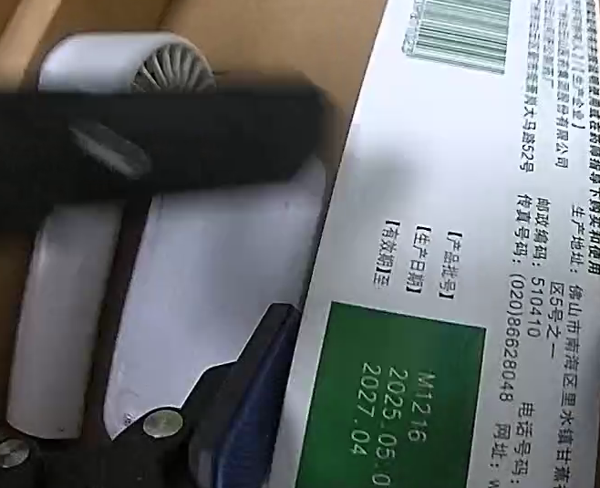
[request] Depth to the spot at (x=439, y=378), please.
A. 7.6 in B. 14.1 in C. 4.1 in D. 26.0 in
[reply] C
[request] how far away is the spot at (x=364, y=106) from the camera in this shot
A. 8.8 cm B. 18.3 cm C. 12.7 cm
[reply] C
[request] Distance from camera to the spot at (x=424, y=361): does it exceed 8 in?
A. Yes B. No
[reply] B
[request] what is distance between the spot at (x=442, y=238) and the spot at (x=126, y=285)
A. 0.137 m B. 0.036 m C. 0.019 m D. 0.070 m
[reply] A
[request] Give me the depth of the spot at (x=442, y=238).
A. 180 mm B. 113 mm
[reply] B
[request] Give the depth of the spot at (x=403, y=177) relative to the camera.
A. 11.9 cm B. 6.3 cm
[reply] A
